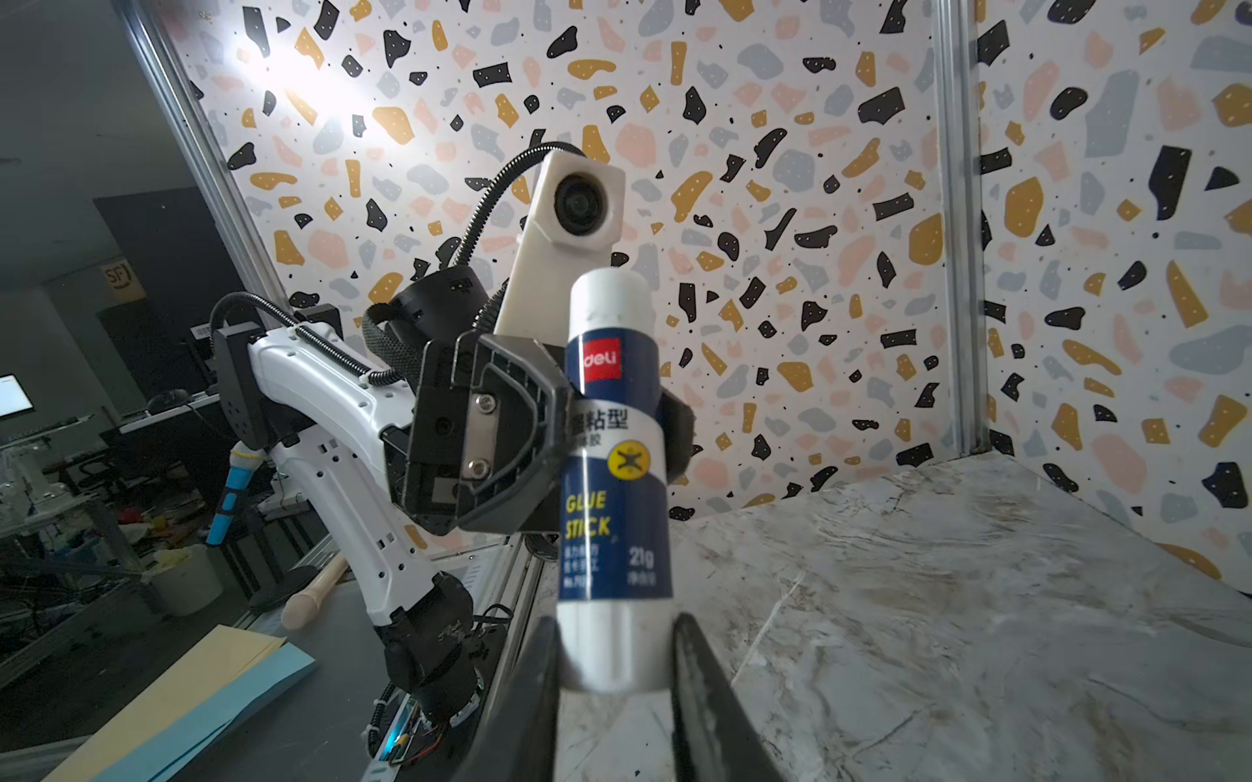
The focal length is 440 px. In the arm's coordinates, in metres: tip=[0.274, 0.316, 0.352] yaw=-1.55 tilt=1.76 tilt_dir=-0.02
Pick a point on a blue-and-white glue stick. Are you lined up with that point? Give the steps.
Blue-and-white glue stick: pixel (615, 604)
Where the gripper would land if lowered straight down: (611, 638)
Error right in the image ≈ 0.004 m
Error up in the image ≈ -0.005 m (as if seen from straight overhead; perspective puts the point's pixel above the landing spot)
Image right, in the arm's axes = (cos(yaw), sin(yaw)) = (cos(-1.55), sin(-1.55)) = (0.021, -1.000)
Image up, in the arm's axes = (-sin(yaw), cos(yaw)) = (1.000, 0.021)
Move = error right × image right + error up × image up = 0.004 × (0.021, -1.000) + (-0.005) × (1.000, 0.021) = (-0.005, -0.004) m
New position = tip + move = (0.274, 0.316) + (-0.005, -0.004) = (0.269, 0.312) m
Distance to move = √((-0.005)² + (-0.004)²) = 0.006 m
Lined up (within 0.02 m)? 0.006 < 0.02, so yes
